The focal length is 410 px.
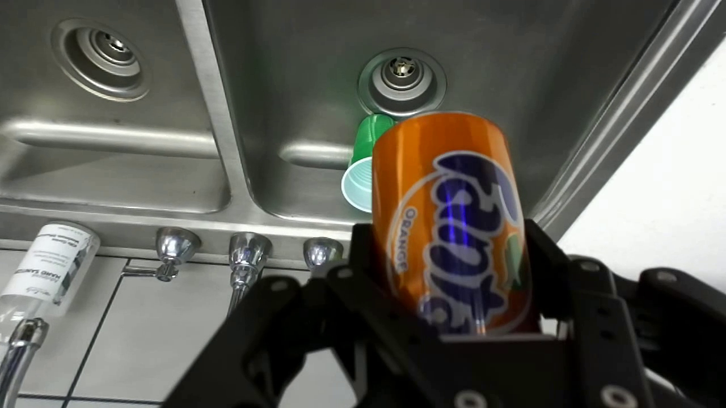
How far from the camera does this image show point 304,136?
58.5 centimetres

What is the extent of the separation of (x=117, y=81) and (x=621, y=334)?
0.643m

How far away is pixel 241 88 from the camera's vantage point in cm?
42.6

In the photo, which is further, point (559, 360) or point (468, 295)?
point (468, 295)

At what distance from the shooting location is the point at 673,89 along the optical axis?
36.0 cm

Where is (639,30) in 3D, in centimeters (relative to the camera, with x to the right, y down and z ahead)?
(22.8, -14.1, 34.6)

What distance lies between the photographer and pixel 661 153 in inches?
16.81

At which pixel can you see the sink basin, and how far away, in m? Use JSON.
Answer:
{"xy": [295, 68], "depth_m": 0.506}

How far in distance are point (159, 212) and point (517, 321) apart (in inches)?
21.23

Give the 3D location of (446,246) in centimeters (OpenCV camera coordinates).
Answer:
(2.5, 1.5, 12.8)

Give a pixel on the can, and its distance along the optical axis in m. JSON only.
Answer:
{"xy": [448, 199], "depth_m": 0.134}

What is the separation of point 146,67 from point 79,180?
0.189 meters

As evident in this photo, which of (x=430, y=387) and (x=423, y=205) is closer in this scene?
(x=430, y=387)

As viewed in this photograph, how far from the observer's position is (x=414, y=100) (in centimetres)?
57.1

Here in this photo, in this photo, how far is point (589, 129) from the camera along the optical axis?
1.346ft

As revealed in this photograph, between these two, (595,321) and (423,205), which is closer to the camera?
(595,321)

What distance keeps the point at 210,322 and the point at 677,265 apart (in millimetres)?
685

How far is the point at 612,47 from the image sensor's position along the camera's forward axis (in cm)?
37.5

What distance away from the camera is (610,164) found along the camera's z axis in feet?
1.430
